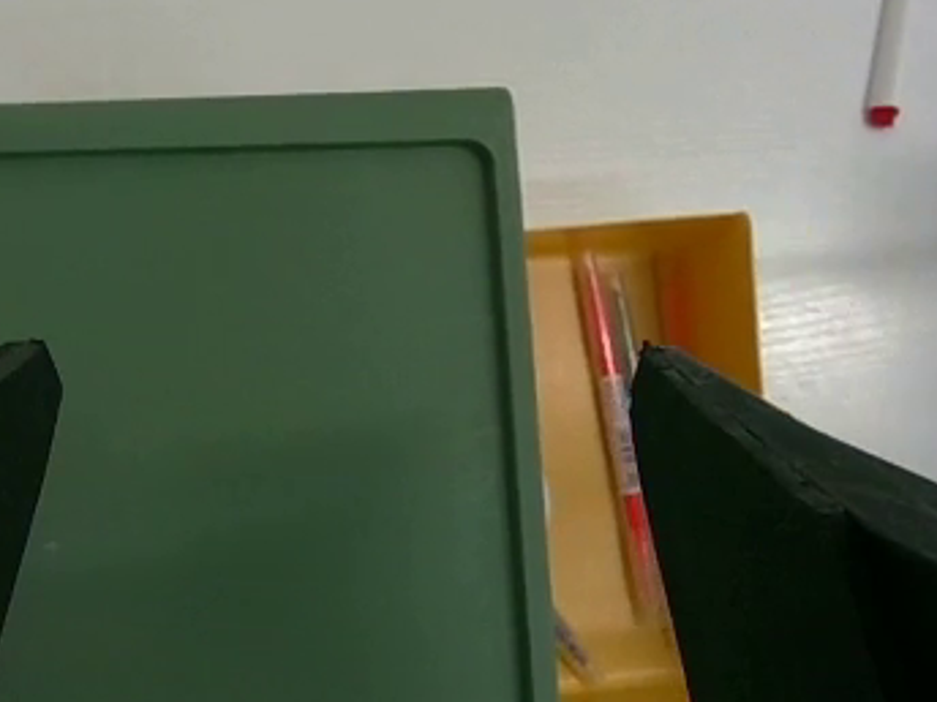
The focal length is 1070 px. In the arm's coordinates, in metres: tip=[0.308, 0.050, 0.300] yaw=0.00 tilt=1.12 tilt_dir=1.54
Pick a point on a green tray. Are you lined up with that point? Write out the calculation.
Green tray: at (276, 678)
Where the gripper would land if lowered straight down: (325, 416)
Gap right in the image ≈ -0.009 m
Gap up in the image ≈ -0.052 m
Image right, in the arm's axes = (cos(yaw), sin(yaw)) = (cos(0.00), sin(0.00)) = (1.000, 0.000)
Image up, in the arm's axes = (-sin(yaw), cos(yaw)) = (0.000, 1.000)
Move = gap right × image right + gap up × image up = -0.009 × (1.000, 0.000) + (-0.052) × (0.000, 1.000) = (-0.009, -0.052) m
Target = tip + move = (0.308, 0.050) + (-0.009, -0.052) = (0.299, -0.002) m
Length of the move = √((-0.009)² + (-0.052)²) = 0.053 m
Lined up (within 0.02 m)? 0.053 ≥ 0.02, so no
